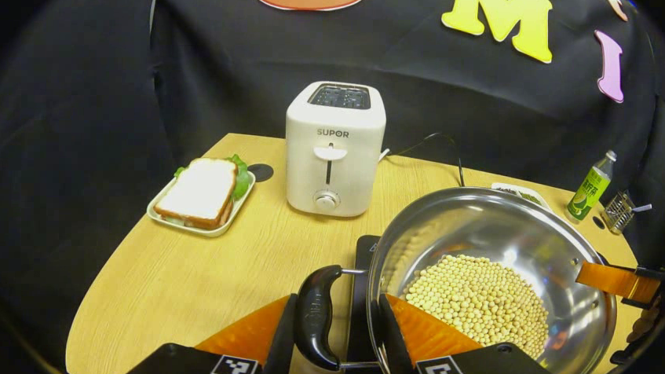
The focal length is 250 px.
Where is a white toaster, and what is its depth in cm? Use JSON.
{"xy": [335, 117], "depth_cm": 26.9}
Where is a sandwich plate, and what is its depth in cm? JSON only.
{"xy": [157, 218], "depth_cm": 30.8}
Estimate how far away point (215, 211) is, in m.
0.309
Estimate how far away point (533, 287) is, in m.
0.229
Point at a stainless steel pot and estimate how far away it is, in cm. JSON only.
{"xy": [475, 221], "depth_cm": 26.4}
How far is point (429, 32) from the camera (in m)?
0.459
